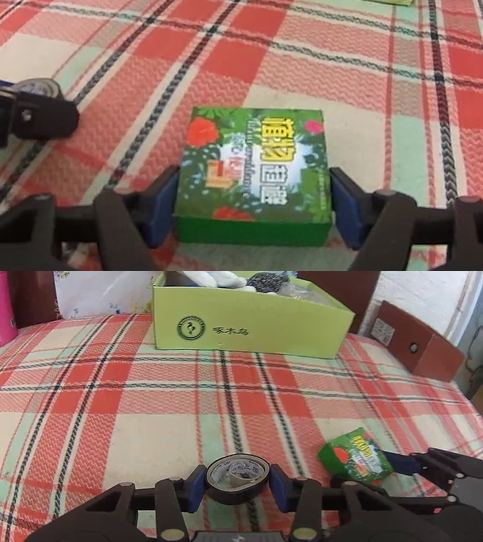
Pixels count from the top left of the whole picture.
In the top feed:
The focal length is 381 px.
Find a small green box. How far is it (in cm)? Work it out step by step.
Location: (254, 176)
Endpoints: (180, 173), (330, 179)
Span in pixels = √((330 − 180)² + (179 − 173)²) = 150 px
Physical span ≈ 5.3 cm
Distance from the camera = focal length × physical span / span in pixels = 381 × 5.3 / 150 = 13.5 cm
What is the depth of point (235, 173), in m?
0.13
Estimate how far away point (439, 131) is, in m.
0.19
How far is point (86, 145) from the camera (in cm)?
17.6
